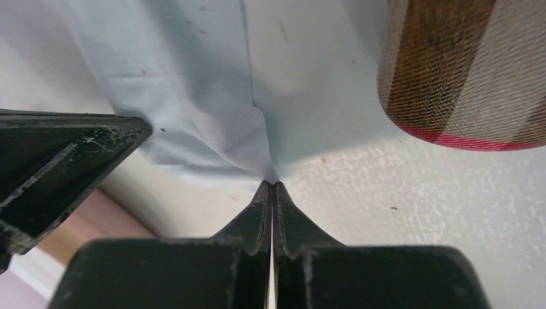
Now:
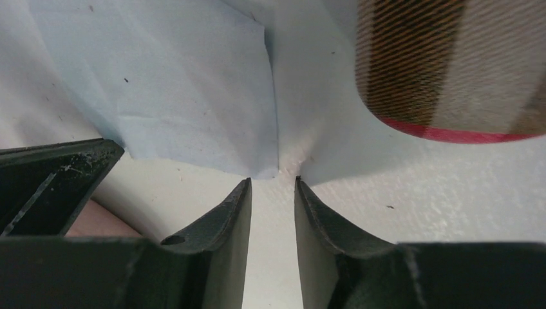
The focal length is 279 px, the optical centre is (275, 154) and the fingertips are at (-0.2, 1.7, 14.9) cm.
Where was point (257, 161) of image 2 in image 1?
[271, 159]
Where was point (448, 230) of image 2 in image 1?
[447, 232]
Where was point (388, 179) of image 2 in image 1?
[394, 181]
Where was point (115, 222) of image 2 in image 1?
[119, 212]
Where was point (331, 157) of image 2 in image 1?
[343, 158]
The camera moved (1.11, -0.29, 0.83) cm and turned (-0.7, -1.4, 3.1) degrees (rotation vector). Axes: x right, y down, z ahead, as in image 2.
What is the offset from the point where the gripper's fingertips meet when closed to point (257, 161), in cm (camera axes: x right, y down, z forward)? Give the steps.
Match in image 1: (271, 159)
Lens distortion: small
Without the rotation = (271, 159) rotated by (0.7, 1.4, -3.1) degrees = (278, 156)
Disparity in x = 278 − 257 = 21 px
Pixels from centre = 278 − 275 = 3 px
Depth = (focal length × move right − pixels from centre × move ahead) / disparity = (279 × 1.11 − 3 × 0.83) / 21 = (309.69 − 2.49) / 21 = 307.2 / 21 = 14.6 cm
Right of the camera = (x − centre x) × depth / focal length = (257 − 275) × 14.6 / 279 = -0.9 cm
Down from the camera = (y − centre y) × depth / focal length = (161 − 154) × 14.6 / 279 = 0.4 cm
From the fingertips = (right, down, depth) − fingertips = (-0.9, 0.4, 14.6) − (-0.2, 1.7, 14.9) = (-0.7, -1.3, -0.3) cm
Between the fingers? maybe
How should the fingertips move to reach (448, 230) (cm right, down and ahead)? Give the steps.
Match in image 1: (447, 232)
Lens distortion: small
Without the rotation = (447, 232) rotated by (0.7, 1.4, -3.1) degrees = (460, 220)
Disparity in x = 460 − 448 = 12 px
Pixels from centre = 460 − 275 = 185 px
Depth = (focal length × move right − pixels from centre × move ahead) / disparity = (279 × 1.11 − 185 × 0.83) / 12 = (309.69 − 153.55) / 12 = 156.14 / 12 = 13.0 cm
Right of the camera ≈ 8.2 cm
Down from the camera ≈ 3.6 cm
From the fingertips = (right, down, depth) − fingertips = (8.2, 3.6, 13.0) − (-0.2, 1.7, 14.9) = (8.4, 1.9, -1.9) cm
Between the fingers? no
